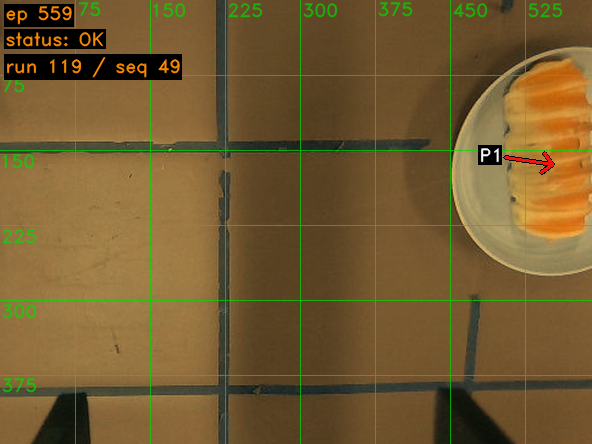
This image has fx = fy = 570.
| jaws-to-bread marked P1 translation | right by 26.6 centimetres, up by 5.2 centimetres, forward by 31.8 centimetres |
